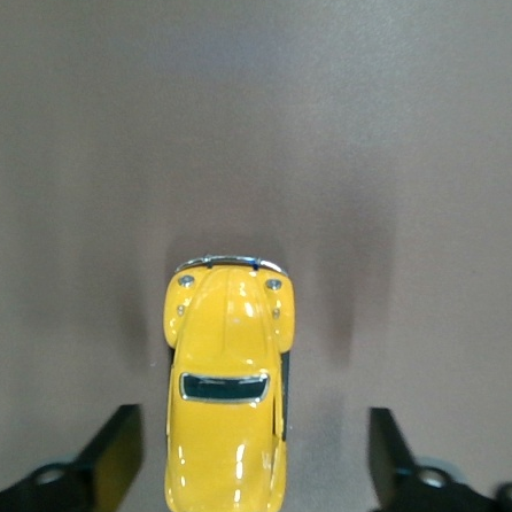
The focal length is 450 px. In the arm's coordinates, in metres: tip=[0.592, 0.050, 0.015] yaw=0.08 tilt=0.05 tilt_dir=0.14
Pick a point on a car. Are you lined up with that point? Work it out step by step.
Car: at (229, 307)
Going straight down, the gripper lands at: (259, 421)
Error right in the picture: about -0.008 m
Error up in the picture: about 0.046 m
Picture right, in the arm's axes = (cos(yaw), sin(yaw)) = (cos(0.08), sin(0.08)) = (0.997, 0.080)
Picture up, in the arm's axes = (-sin(yaw), cos(yaw)) = (-0.080, 0.997)
Move = error right * picture right + error up * picture up = -0.008 * (0.997, 0.080) + 0.046 * (-0.080, 0.997) = (-0.012, 0.045) m
Target = tip + move = (0.592, 0.050) + (-0.012, 0.045) = (0.580, 0.095) m
Distance to move = sqrt((-0.012)^2 + 0.045^2) = 0.047 m
Lined up (within 0.02 m)? 0.047 >= 0.02, so no
